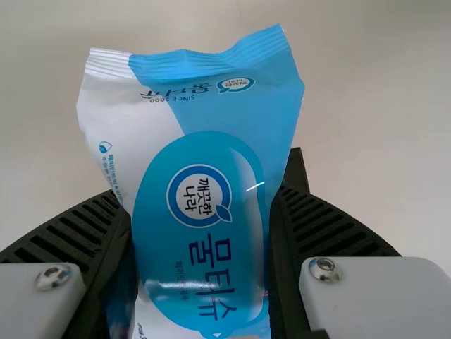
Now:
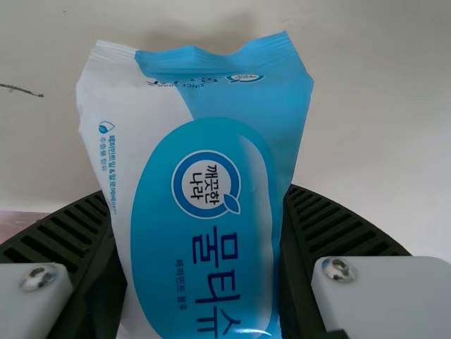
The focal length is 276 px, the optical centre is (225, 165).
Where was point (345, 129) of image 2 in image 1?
[422, 72]
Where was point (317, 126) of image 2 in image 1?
[407, 75]
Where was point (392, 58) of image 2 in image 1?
[435, 29]
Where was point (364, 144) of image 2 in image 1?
[436, 77]
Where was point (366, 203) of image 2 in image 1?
[449, 108]
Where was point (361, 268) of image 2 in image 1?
on the gripper
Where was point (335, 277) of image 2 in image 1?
on the gripper
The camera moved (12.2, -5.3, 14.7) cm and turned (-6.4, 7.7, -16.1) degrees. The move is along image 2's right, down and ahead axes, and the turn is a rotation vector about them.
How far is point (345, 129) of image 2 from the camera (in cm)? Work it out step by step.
Same point in image 1: (422, 72)
Lens distortion: small
Without the rotation = (422, 72) rotated by (6.4, -7.7, 16.1) degrees = (397, 98)
Shift in x = 397 - 345 = 52 px
Pixels from centre = 397 - 225 = 172 px
Depth = (focal length * move right - pixels from centre * move ahead) / shift = (276 * 12.2 - 172 * 14.7) / 52 = (3367.2 - 2528.4) / 52 = 838.8 / 52 = 16.1 cm
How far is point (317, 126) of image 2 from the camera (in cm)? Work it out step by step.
Same point in image 1: (407, 75)
Lens distortion: small
Without the rotation = (407, 75) rotated by (6.4, -7.7, 16.1) degrees = (383, 96)
Shift in x = 383 - 317 = 66 px
Pixels from centre = 383 - 225 = 158 px
Depth = (focal length * move right - pixels from centre * move ahead) / shift = (276 * 12.2 - 158 * 14.7) / 66 = (3367.2 - 2322.6) / 66 = 1044.6 / 66 = 15.8 cm
